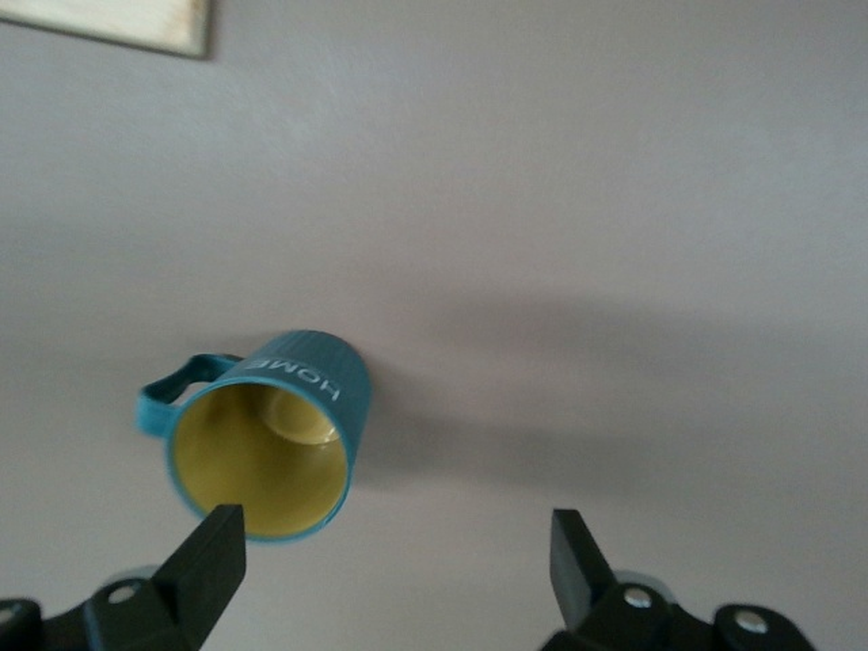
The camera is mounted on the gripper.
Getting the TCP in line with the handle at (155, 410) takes 12.2 centimetres left and 1.1 centimetres up.
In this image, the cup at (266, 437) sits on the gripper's left.
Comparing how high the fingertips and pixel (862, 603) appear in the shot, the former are higher.
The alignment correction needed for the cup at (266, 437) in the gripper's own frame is 9.2 centimetres left and 2.5 centimetres down.
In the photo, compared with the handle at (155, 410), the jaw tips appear lower.
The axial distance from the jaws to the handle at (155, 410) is 8.7 centimetres.
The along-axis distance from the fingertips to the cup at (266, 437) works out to 15.4 centimetres.
